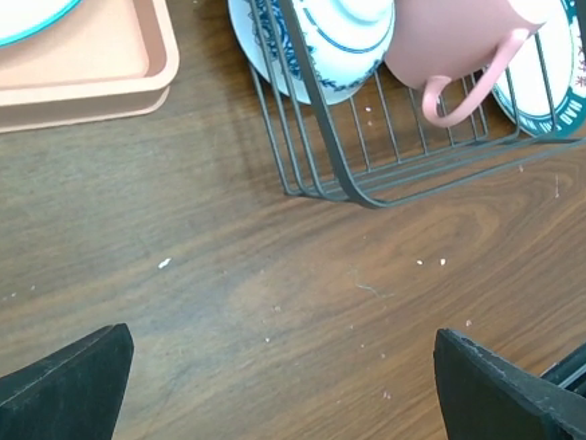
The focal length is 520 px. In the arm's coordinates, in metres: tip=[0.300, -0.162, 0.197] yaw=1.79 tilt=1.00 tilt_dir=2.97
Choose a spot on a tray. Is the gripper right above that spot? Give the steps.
Tray: at (39, 82)
Going straight down, the gripper lands at: (128, 301)
Gap right in the image ≈ -0.052 m
Gap up in the image ≈ 0.114 m
Image right, in the arm's axes = (cos(yaw), sin(yaw)) = (cos(1.79), sin(1.79)) = (-0.217, 0.976)
Image up, in the arm's axes = (-sin(yaw), cos(yaw)) = (-0.976, -0.217)
Move = gap right × image right + gap up × image up = -0.052 × (-0.217, 0.976) + 0.114 × (-0.976, -0.217) = (-0.100, -0.075) m
New position = tip + move = (0.300, -0.162) + (-0.100, -0.075) = (0.200, -0.237) m
Distance to move = √((-0.100)² + (-0.075)²) = 0.125 m
Lined up (within 0.02 m)? 0.125 ≥ 0.02, so no
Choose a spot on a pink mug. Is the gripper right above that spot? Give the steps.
Pink mug: at (468, 10)
Going straight down, the gripper lands at: (128, 301)
Gap right in the image ≈ 0.180 m
Gap up in the image ≈ 0.183 m
Image right, in the arm's axes = (cos(yaw), sin(yaw)) = (cos(1.79), sin(1.79)) = (-0.217, 0.976)
Image up, in the arm's axes = (-sin(yaw), cos(yaw)) = (-0.976, -0.217)
Move = gap right × image right + gap up × image up = 0.180 × (-0.217, 0.976) + 0.183 × (-0.976, -0.217) = (-0.218, 0.136) m
New position = tip + move = (0.300, -0.162) + (-0.218, 0.136) = (0.082, -0.026) m
Distance to move = √((-0.218)² + 0.136²) = 0.257 m
Lined up (within 0.02 m)? 0.257 ≥ 0.02, so no
